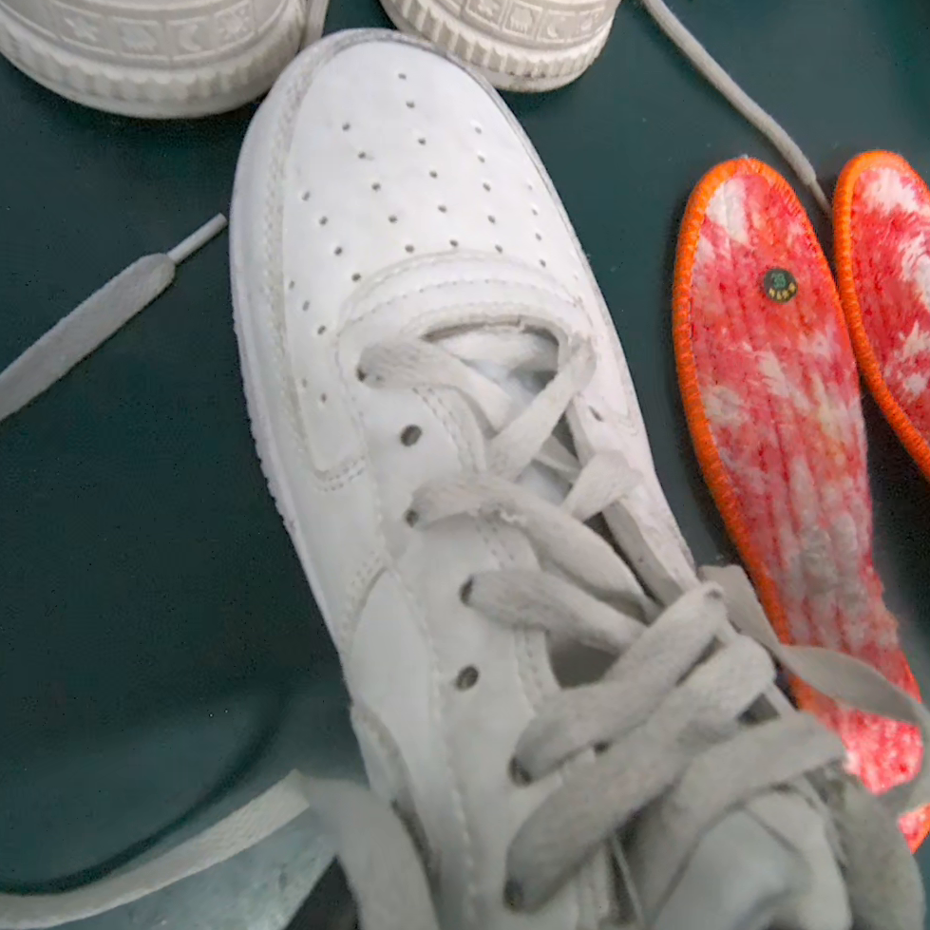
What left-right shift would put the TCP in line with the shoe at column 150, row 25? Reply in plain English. The TCP must translate sideways to align with the shoe at column 150, row 25, by 8.3 centimeters left.
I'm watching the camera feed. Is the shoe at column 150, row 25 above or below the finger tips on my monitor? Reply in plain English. In the 2D image, the shoe at column 150, row 25 is above the finger tips.
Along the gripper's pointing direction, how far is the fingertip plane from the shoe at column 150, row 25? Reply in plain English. The along-axis distance from the fingertips to the shoe at column 150, row 25 works out to 9.9 centimeters.
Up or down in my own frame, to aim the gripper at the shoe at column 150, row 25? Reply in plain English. In the gripper's frame, pointing straight at the shoe at column 150, row 25 requires the gripper to move up.
